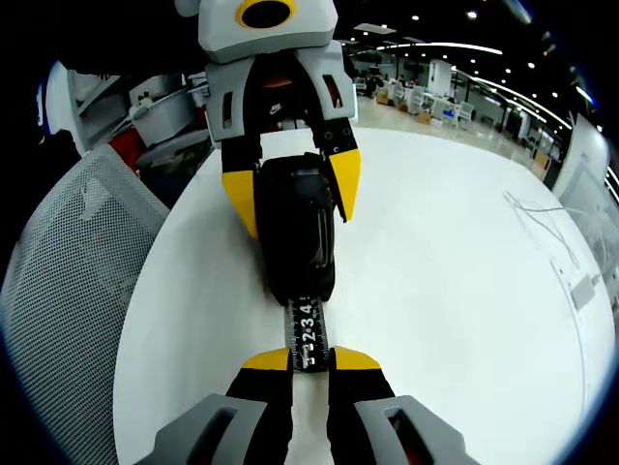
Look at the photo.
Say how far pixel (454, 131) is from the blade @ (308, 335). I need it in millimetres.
4639 millimetres

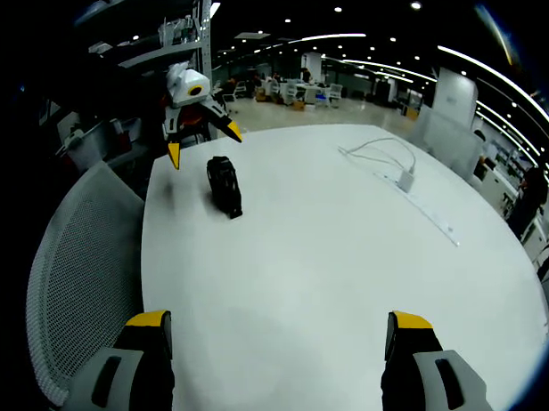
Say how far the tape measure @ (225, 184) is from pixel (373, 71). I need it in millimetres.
5984 millimetres

